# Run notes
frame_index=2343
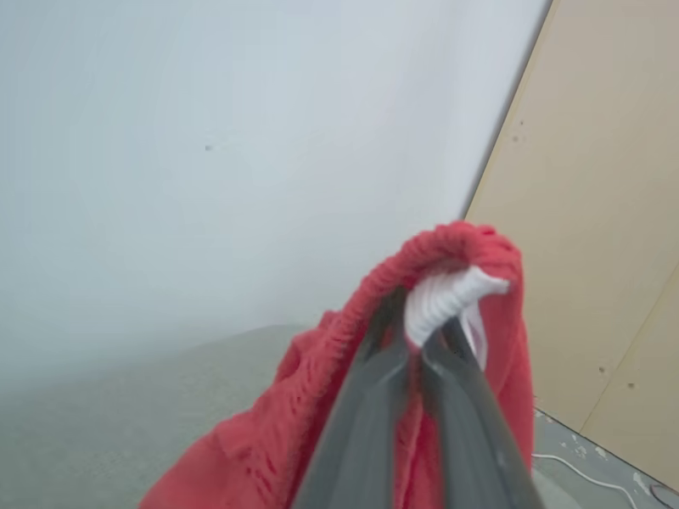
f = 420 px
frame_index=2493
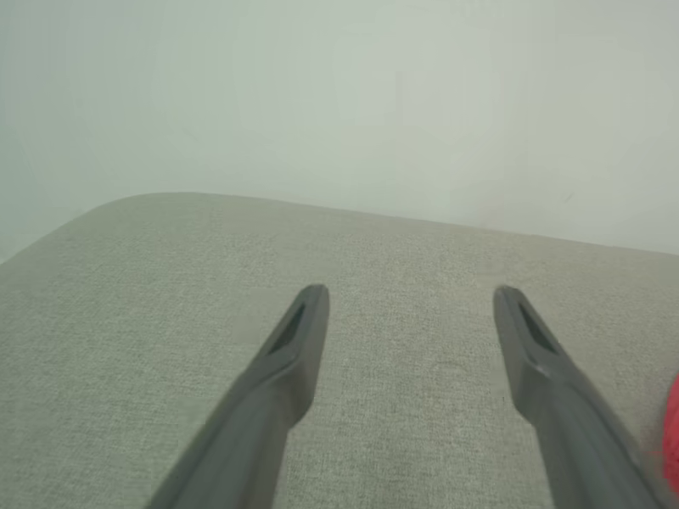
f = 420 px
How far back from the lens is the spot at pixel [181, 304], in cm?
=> 30.1 cm
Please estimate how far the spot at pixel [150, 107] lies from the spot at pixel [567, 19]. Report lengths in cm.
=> 58.4 cm
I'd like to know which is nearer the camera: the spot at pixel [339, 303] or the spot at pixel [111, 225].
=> The spot at pixel [339, 303]
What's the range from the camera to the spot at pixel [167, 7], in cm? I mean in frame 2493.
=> 58.0 cm
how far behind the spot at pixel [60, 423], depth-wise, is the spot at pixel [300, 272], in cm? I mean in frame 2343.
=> 42.0 cm
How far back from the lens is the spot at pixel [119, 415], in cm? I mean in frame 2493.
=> 22.2 cm
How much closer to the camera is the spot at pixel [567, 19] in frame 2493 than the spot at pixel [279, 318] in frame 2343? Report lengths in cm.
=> 30.4 cm
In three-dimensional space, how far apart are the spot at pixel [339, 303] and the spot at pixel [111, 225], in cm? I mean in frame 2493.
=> 25.8 cm
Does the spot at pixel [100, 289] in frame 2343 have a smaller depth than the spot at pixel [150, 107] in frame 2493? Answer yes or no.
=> Yes
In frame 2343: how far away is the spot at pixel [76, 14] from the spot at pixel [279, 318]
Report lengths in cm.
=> 53.6 cm
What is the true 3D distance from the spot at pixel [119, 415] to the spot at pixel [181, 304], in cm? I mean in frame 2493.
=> 9.3 cm
